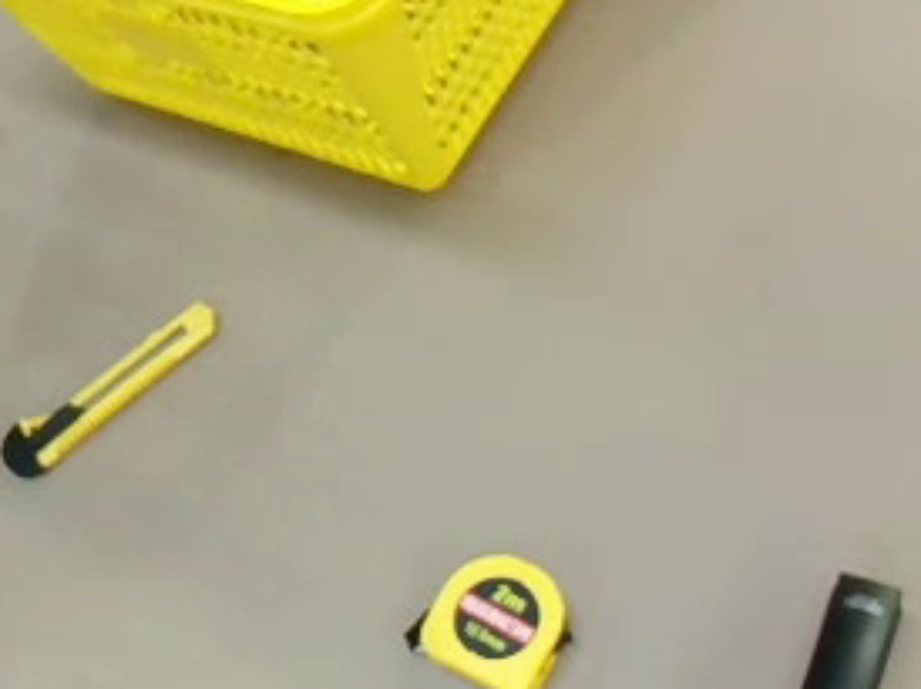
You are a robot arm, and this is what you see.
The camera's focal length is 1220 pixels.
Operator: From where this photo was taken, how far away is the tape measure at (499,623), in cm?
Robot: 53.4 centimetres
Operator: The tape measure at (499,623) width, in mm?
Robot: 60 millimetres
